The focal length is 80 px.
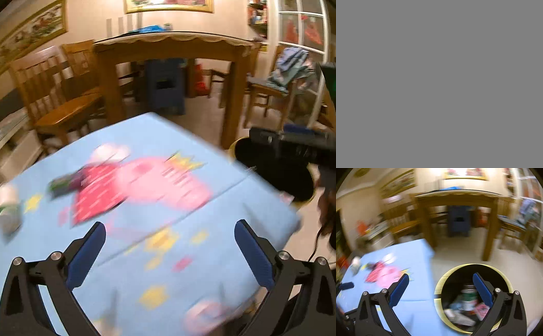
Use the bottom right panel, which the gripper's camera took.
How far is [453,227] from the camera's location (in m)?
1.352

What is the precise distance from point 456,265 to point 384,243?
1.354m

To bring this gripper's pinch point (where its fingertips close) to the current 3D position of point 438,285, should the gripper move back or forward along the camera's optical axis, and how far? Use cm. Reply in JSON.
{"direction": "forward", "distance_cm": 9.3}

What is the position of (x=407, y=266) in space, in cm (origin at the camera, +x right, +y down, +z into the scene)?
(-12.2, 5.5, 27.3)

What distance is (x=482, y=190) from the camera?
1384 mm

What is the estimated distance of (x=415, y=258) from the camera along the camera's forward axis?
0.308 m

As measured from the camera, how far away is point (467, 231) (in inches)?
53.83

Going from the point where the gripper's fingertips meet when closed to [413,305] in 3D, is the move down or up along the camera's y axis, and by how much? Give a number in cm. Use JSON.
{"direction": "down", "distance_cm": 9.4}

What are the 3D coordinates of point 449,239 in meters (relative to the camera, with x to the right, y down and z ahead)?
(0.166, -0.216, 1.411)

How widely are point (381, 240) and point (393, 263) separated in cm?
130.1

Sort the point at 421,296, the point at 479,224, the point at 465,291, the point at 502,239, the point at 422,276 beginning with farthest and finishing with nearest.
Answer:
the point at 479,224 > the point at 502,239 > the point at 465,291 > the point at 422,276 > the point at 421,296

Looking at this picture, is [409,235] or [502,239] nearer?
[502,239]

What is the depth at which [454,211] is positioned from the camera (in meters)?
1.222

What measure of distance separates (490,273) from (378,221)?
376.5 cm

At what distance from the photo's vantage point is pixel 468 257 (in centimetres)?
97.6

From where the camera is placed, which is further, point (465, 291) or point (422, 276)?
point (465, 291)

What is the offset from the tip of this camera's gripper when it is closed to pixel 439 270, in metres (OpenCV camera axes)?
(-0.012, 0.179, 0.728)

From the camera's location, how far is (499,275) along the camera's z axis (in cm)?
21.6

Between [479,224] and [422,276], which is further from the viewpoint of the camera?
[479,224]

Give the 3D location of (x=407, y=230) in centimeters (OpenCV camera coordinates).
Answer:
(-37.5, -23.8, 82.8)

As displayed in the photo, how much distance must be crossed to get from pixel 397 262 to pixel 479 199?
749mm

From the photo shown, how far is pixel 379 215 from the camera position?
243.4 centimetres

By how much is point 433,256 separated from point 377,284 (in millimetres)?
895

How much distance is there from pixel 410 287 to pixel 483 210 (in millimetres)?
2176

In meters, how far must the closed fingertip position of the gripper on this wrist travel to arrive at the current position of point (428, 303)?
0.095

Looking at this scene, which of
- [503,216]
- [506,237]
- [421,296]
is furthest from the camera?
[506,237]

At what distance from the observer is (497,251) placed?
98.4 centimetres
